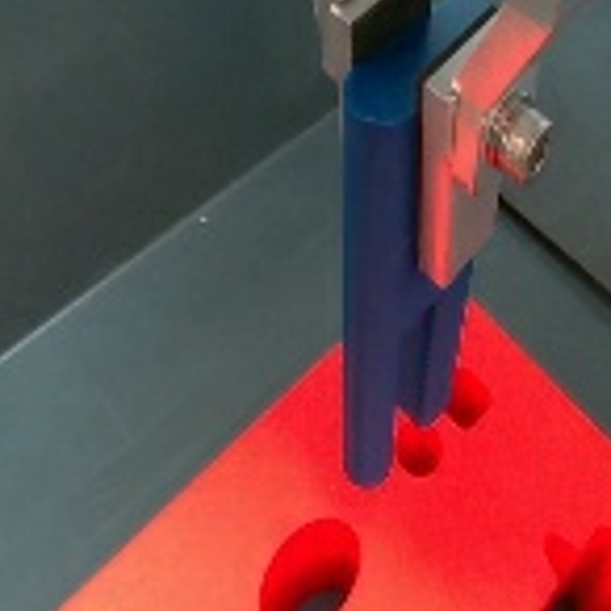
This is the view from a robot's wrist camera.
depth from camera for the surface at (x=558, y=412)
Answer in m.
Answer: 0.240 m
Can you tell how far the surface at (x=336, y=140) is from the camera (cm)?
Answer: 39.8 cm
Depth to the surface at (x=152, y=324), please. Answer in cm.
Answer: 33.5 cm
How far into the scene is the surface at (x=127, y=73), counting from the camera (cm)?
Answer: 32.3 cm
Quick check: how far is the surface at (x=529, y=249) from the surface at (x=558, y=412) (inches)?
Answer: 4.9 in
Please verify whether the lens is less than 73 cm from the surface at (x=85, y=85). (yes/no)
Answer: yes
